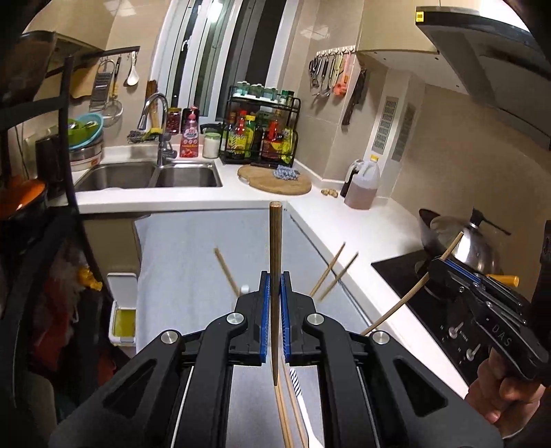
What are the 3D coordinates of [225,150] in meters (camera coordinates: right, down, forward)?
(-0.265, -0.386, 1.051)

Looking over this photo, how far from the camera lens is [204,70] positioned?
955mm

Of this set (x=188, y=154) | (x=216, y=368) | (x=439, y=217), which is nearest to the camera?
(x=216, y=368)

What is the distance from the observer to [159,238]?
1.812ft

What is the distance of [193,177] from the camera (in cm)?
101.1

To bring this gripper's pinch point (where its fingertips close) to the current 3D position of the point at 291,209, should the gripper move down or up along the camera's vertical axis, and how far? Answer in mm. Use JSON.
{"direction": "up", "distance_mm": 88}

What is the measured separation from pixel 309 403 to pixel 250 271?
0.35 m

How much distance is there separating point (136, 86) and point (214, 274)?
1083mm

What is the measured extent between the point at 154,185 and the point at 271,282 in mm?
839

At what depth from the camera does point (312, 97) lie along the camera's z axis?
98.5cm

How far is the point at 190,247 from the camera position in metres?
0.55

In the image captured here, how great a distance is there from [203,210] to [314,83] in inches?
34.65

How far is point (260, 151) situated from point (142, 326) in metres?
1.03

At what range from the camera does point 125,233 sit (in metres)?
0.64

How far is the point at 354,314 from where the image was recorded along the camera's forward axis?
0.46 m

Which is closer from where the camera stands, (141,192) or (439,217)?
(439,217)

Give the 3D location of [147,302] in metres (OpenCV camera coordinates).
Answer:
(-0.279, 0.170, 0.375)

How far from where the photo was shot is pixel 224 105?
111.7cm

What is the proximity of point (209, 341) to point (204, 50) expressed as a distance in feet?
4.58

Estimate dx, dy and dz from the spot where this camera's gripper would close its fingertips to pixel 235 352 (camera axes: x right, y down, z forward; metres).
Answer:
(-0.014, 0.010, -0.067)

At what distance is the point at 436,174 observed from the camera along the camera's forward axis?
2.438 feet

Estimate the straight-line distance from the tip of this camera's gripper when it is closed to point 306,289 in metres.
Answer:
0.41

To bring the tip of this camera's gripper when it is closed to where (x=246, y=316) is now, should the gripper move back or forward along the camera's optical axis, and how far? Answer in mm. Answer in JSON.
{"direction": "back", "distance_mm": 51}

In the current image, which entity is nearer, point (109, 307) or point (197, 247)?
point (197, 247)

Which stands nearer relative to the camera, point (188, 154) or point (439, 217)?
point (439, 217)

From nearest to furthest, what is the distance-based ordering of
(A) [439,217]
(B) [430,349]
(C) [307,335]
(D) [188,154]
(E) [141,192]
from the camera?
(C) [307,335], (B) [430,349], (A) [439,217], (E) [141,192], (D) [188,154]

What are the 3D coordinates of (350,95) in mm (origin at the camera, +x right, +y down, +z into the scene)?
(327, -559, 762)
